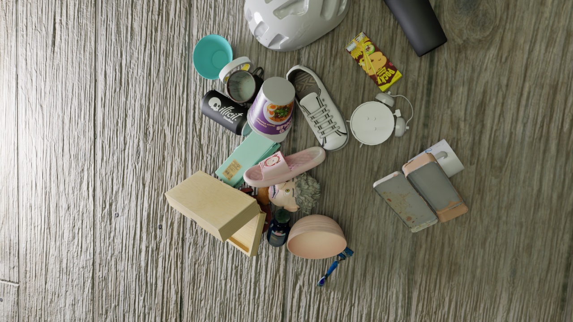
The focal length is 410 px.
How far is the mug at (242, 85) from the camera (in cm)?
109.7
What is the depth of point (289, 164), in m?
1.03
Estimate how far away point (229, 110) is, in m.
1.08
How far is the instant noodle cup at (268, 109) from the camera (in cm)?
103.0
